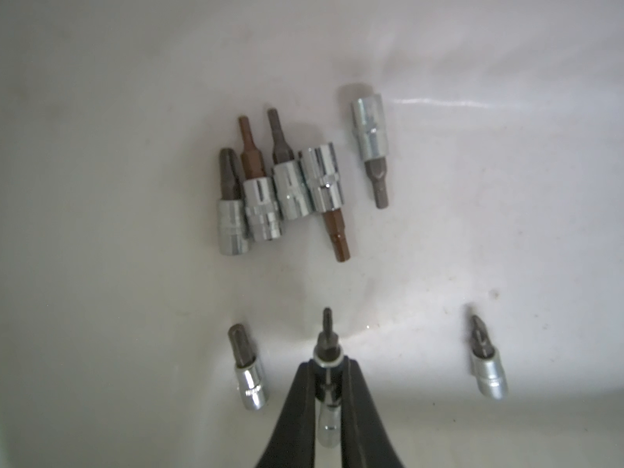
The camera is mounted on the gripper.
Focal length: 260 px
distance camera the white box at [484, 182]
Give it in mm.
89 millimetres

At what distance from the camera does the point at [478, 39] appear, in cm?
7.6 centimetres

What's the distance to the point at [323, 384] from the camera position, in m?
0.096 metres

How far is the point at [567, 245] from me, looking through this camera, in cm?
9.4 centimetres

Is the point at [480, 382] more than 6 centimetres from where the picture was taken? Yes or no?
yes

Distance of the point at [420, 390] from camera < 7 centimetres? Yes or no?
no

